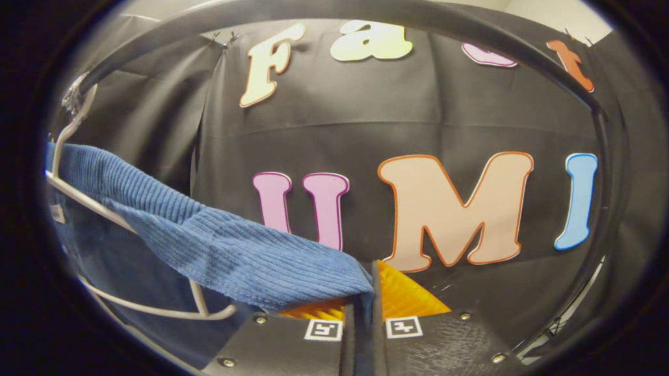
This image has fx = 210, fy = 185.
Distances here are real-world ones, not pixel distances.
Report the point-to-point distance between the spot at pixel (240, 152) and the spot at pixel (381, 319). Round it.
about 0.64 metres

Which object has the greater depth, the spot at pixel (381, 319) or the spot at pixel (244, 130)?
the spot at pixel (244, 130)

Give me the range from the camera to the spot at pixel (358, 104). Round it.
about 0.45 metres

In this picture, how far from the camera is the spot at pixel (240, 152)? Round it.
about 0.60 metres

